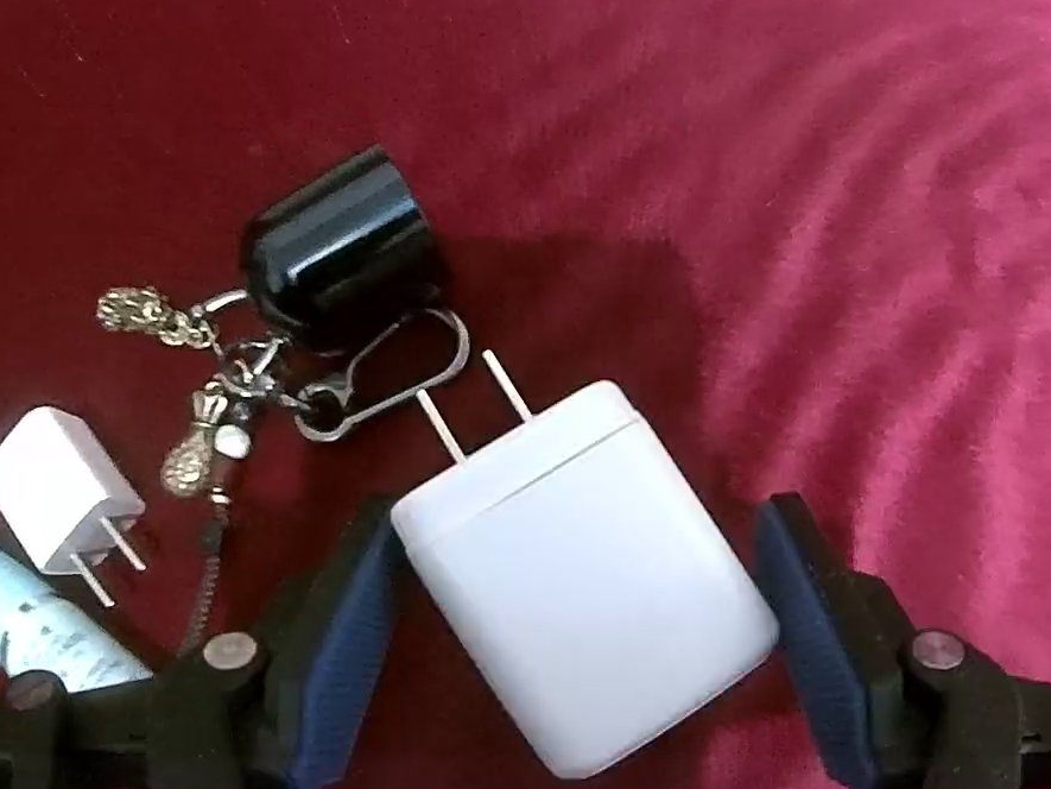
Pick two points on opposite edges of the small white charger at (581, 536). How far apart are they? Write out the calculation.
Real span ≈ 4.0 cm
Edges: (450, 624), (680, 471)
Span in pixels = √((680 − 450)² + (624 − 471)²) = 276 px
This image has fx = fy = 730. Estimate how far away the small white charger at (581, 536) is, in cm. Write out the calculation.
Depth = focal length × real span ÷ span in pixels = 730 × 4.0 ÷ 276 = 10.6 cm
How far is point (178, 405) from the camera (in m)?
0.160
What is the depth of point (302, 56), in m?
0.202
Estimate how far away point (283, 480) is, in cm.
15.7
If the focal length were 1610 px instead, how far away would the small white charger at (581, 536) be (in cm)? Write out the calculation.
Depth = focal length × real span ÷ span in pixels = 1610 × 4.0 ÷ 276 = 23.3 cm
